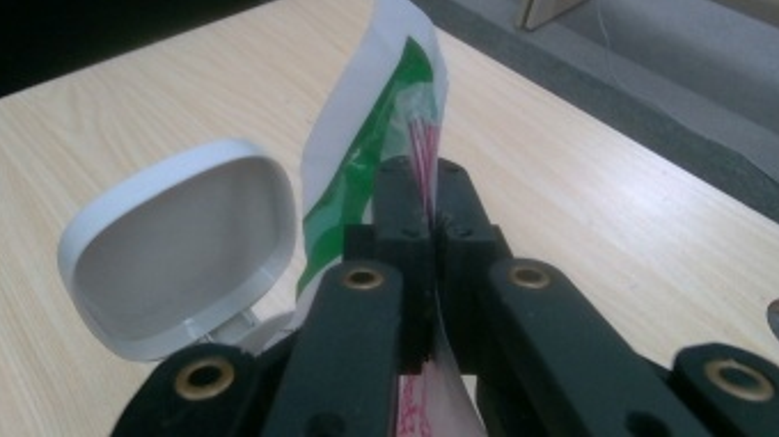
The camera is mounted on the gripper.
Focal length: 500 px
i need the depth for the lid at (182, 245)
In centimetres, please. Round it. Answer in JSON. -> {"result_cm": 16}
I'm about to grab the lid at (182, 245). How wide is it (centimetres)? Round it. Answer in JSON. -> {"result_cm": 7}
